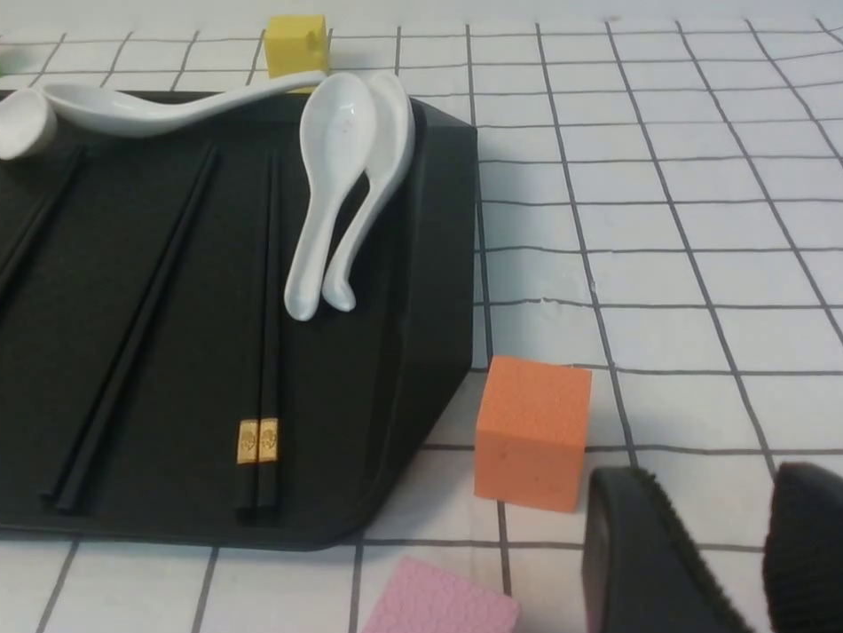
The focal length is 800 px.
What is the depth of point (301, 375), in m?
0.335
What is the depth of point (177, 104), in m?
0.512
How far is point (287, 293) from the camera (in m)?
0.361
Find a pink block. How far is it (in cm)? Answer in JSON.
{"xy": [441, 607], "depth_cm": 22.4}
